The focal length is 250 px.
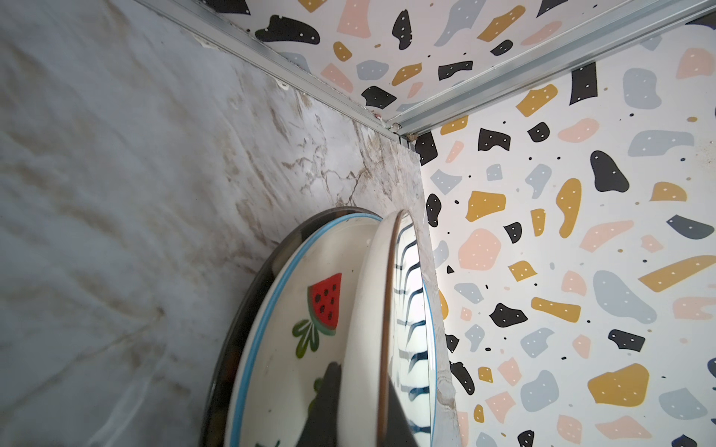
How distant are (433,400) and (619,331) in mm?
253

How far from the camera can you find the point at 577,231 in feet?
1.01

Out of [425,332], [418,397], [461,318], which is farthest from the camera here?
[461,318]

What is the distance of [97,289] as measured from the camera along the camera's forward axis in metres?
0.09

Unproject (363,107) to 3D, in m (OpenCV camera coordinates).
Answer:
(0.014, -0.173, 0.361)

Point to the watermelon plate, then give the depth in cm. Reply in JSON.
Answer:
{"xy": [310, 329], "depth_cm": 13.3}

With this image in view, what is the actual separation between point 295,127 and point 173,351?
0.472ft

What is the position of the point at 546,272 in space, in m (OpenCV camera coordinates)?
(0.254, 0.045, 0.328)

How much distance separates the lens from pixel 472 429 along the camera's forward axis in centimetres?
39.4

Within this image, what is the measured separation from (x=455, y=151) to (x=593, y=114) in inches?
6.09

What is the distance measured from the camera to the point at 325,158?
0.20 m

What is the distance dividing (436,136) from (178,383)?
413 millimetres

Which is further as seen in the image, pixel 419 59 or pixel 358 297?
pixel 419 59

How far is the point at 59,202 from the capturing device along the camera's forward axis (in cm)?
8.6

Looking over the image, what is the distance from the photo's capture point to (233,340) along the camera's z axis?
9.9cm

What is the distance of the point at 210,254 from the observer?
4.82 inches

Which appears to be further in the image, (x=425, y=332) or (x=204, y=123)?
(x=425, y=332)

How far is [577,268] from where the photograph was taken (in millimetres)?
310
